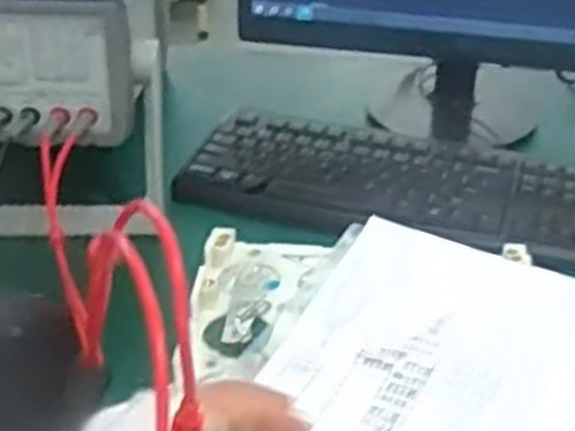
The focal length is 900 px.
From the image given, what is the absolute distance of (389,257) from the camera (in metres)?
0.47

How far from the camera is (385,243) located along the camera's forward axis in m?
0.48

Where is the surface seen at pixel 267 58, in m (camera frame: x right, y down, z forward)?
(-0.020, -0.177, 1.046)

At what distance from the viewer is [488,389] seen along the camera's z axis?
39.3 centimetres

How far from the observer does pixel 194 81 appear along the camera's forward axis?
3.347 ft

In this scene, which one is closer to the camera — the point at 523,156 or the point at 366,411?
the point at 366,411

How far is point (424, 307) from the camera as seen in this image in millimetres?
440

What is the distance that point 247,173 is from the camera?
81.1 cm

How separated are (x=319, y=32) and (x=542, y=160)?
25.2cm

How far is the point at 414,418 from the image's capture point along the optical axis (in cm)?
38.2

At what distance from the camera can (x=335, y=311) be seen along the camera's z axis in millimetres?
443

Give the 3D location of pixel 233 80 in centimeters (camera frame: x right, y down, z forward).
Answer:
(-5.6, -14.9, 102.6)

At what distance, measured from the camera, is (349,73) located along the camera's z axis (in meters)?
1.02

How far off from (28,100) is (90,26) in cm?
7.2

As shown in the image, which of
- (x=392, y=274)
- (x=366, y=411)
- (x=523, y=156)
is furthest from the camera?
(x=523, y=156)

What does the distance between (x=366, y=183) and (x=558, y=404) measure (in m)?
0.43

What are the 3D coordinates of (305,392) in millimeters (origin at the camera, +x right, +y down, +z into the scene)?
(8, 79, 400)

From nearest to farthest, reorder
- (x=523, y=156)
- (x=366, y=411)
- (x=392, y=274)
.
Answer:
(x=366, y=411) → (x=392, y=274) → (x=523, y=156)

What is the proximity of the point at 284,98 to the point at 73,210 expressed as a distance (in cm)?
34.0

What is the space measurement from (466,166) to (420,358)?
43.3 cm

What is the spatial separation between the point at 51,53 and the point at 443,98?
0.41 metres
